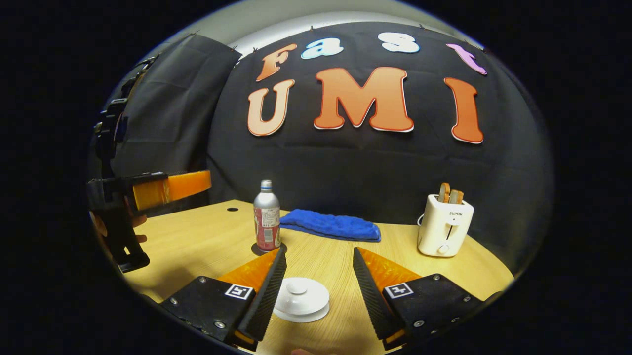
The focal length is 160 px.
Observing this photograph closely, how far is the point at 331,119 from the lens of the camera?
1.965ft

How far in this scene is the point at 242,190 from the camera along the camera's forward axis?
851 mm

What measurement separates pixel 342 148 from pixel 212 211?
68.9 centimetres

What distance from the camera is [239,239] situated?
1.402ft

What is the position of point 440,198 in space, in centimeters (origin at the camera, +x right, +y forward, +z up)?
(39.0, 38.6, -6.1)

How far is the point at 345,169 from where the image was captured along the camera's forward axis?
0.62m

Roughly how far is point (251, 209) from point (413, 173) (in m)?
0.75

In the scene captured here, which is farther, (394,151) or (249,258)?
(394,151)

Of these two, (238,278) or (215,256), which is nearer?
(238,278)

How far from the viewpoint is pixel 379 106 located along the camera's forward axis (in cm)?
49.6

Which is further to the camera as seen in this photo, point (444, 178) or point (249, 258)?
point (444, 178)

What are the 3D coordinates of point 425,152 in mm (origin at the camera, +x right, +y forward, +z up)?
(386, 461, 119)

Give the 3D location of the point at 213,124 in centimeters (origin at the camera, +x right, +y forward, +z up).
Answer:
(-72.9, 86.1, 45.3)

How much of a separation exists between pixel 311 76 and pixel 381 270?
0.82m

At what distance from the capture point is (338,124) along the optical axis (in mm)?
590

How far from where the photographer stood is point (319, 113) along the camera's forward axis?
61.6 centimetres

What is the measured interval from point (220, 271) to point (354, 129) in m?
0.67

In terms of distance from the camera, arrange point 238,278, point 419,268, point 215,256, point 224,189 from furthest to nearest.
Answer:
1. point 224,189
2. point 215,256
3. point 419,268
4. point 238,278

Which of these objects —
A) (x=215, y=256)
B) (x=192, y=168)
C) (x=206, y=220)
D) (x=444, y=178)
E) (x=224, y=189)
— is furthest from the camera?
(x=224, y=189)

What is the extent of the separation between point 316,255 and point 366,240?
18.8 centimetres

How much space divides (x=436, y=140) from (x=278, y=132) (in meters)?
0.68

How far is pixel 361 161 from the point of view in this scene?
1.911 feet

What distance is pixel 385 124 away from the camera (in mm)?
505
